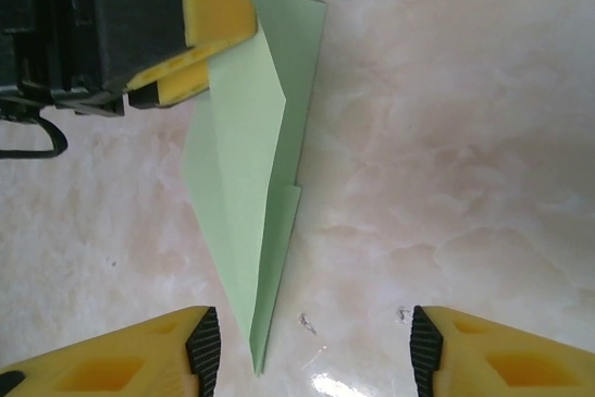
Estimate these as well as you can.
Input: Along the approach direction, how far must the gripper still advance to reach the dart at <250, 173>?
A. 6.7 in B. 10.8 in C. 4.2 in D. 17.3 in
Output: C
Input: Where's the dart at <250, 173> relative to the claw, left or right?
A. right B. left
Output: B
